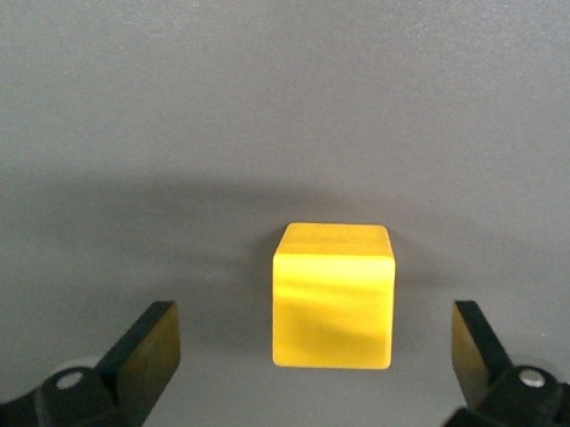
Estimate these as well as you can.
Tell me if the block is wider than 7 cm. Write 1 for yes and 0 for no.
0

From this vantage point, how far off is the block in cm? Leave out the unit.
19.2

